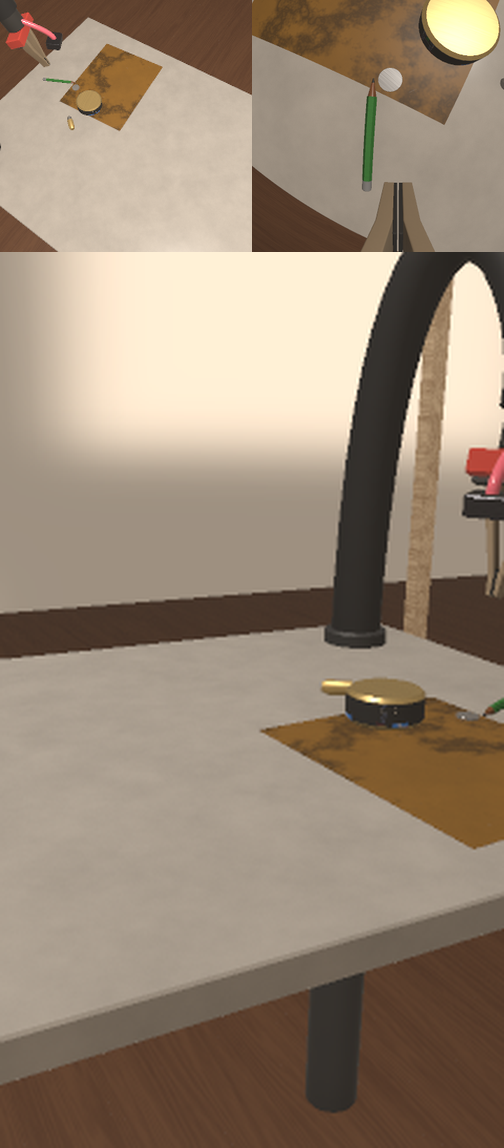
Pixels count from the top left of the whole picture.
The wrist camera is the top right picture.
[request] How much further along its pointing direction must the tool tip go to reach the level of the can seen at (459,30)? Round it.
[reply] That'd be 12 cm.
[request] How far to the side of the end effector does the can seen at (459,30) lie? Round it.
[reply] My estimate is 6 cm to the right.
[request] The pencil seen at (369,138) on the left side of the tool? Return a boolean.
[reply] True
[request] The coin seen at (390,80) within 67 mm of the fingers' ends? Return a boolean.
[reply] False
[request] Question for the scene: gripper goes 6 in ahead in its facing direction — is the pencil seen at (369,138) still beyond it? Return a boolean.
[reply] False
